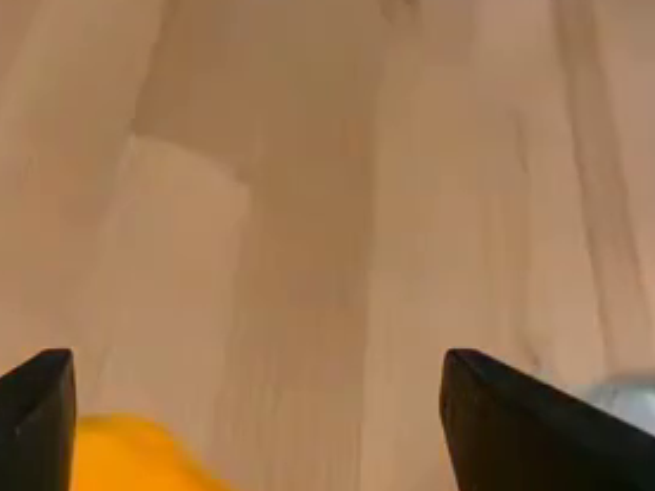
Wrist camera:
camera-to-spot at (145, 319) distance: 0.253 meters
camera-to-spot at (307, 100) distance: 0.337 meters
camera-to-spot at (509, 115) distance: 0.390 meters
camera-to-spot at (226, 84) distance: 0.321 meters
